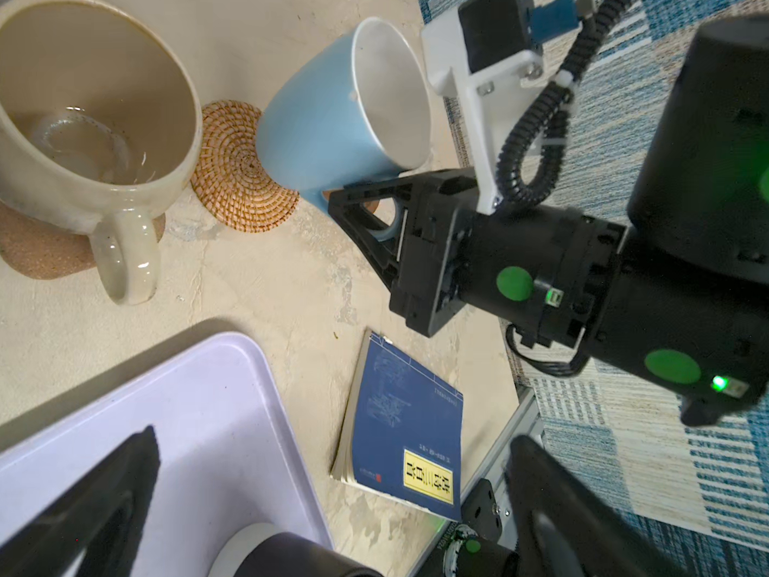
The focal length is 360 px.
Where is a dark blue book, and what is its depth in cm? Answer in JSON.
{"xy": [404, 415], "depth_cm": 38.0}
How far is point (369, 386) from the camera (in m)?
0.356
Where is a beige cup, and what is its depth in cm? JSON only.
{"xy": [75, 103], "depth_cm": 22.1}
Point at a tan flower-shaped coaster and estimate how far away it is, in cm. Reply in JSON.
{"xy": [45, 252], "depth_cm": 21.0}
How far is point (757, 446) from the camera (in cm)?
44.3
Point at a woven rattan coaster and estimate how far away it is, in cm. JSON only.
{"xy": [241, 196], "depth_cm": 30.1}
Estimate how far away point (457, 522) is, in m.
0.422
